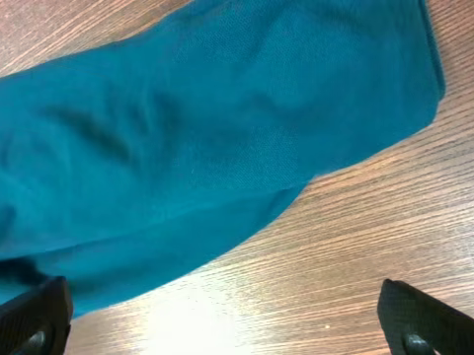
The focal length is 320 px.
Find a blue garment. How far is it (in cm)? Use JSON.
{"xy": [119, 159], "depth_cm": 21.7}
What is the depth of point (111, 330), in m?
0.274
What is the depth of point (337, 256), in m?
0.212
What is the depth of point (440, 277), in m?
0.200
